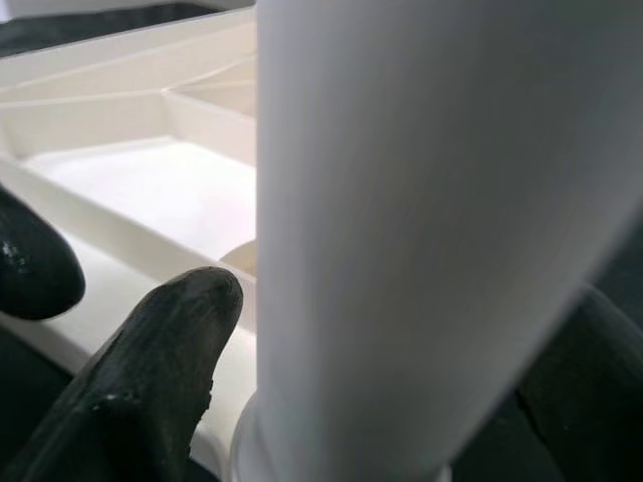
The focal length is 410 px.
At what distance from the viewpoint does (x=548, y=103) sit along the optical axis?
0.128 ft

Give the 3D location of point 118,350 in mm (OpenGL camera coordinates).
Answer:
(-32, -18, -63)

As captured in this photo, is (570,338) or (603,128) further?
(570,338)

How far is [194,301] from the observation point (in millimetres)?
75

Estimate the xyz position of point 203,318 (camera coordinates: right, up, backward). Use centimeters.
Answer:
(-2.2, -1.5, -7.4)

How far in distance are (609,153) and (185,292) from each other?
0.229ft

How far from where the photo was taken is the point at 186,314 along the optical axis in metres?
0.071

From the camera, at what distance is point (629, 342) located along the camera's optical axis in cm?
6.0

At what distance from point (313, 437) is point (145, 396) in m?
0.029

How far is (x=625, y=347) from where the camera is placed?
0.060 meters

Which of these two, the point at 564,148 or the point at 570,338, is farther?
the point at 570,338

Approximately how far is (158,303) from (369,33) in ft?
0.197

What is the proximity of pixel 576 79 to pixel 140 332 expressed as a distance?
68mm

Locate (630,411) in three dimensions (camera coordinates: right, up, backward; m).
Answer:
(0.046, -0.026, -0.060)

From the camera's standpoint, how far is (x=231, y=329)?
0.298ft

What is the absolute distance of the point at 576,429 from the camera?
72mm

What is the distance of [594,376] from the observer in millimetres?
67

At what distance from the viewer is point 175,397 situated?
0.063 m

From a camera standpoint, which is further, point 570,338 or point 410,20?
point 570,338

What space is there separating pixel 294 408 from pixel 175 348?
0.022m
